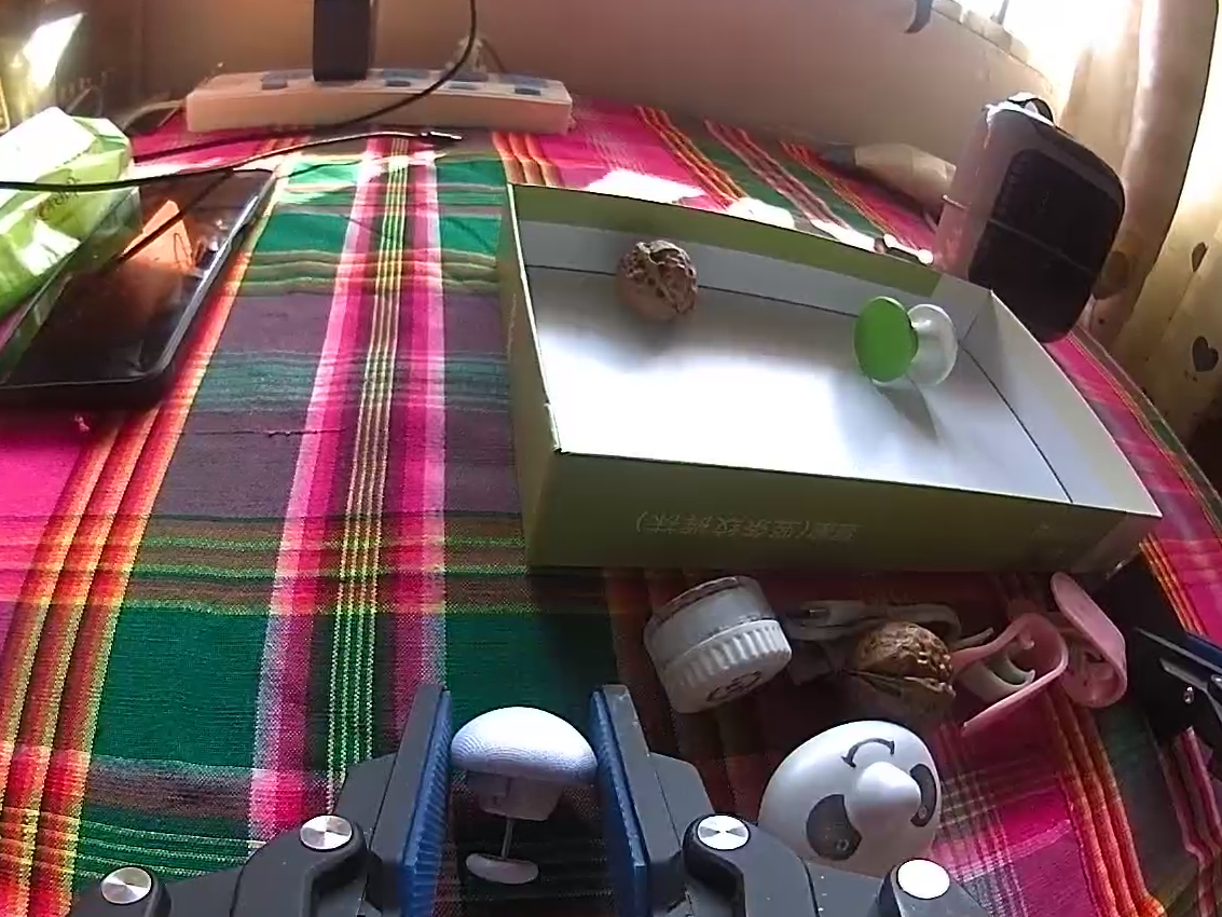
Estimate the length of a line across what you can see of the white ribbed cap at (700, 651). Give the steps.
Physical size ≈ 2.5 cm
Opposite edges: (656, 673), (773, 615)
Apparent size = √((773 − 656)² + (673 − 615)²) = 131 px
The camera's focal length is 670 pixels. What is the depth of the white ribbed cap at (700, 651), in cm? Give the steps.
Distance from the camera = focal length × physical size ÷ apparent size = 670 × 2.5 ÷ 131 = 12.8 cm
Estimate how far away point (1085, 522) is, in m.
0.156
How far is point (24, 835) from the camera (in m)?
0.096
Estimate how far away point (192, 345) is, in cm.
19.1
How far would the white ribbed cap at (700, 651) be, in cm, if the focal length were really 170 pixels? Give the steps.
Distance from the camera = focal length × physical size ÷ apparent size = 170 × 2.5 ÷ 131 = 3.2 cm
